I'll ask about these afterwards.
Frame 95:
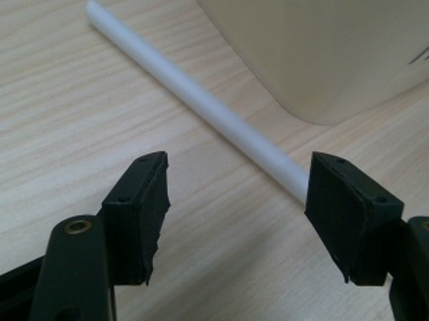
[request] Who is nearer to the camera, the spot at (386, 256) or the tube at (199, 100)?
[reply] spot at (386, 256)
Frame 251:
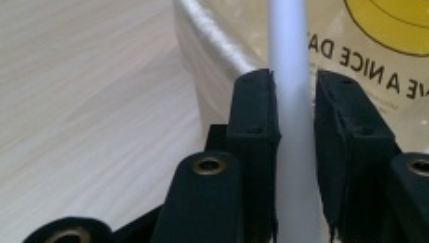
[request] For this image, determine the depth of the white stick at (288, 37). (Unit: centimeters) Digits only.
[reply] 11.9
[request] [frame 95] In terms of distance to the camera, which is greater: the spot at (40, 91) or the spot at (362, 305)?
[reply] spot at (40, 91)
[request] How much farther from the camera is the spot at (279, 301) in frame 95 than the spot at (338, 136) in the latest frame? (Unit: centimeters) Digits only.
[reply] 3.1
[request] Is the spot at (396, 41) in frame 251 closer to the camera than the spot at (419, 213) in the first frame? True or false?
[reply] False
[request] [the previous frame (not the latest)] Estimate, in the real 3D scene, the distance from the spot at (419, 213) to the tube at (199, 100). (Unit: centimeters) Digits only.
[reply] 12.0
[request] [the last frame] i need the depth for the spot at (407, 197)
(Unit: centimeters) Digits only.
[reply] 6.3
